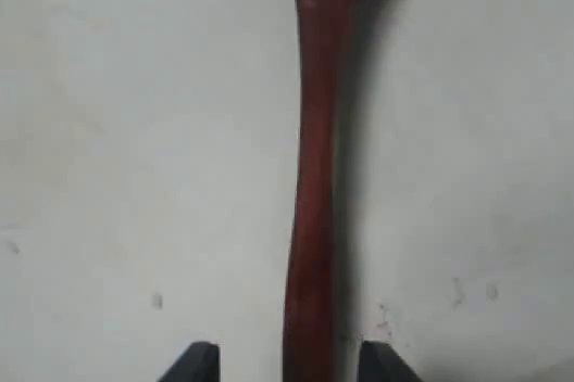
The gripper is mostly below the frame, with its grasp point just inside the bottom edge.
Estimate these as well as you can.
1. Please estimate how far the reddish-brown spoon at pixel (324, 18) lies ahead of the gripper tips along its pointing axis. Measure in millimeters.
The gripper's remaining advance to be level with the reddish-brown spoon at pixel (324, 18) is 23 mm.
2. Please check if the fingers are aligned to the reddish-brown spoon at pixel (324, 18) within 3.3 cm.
no
